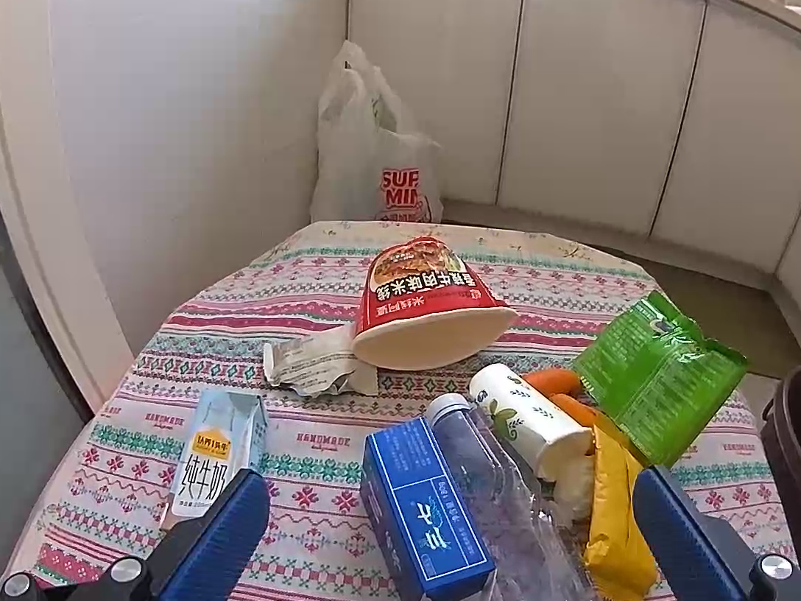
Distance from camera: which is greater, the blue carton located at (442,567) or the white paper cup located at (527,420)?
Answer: the white paper cup
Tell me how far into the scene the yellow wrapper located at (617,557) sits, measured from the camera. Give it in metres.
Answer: about 0.241 m
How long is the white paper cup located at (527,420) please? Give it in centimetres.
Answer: about 8.8 cm
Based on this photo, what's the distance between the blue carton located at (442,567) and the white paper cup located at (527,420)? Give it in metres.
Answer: about 0.104 m
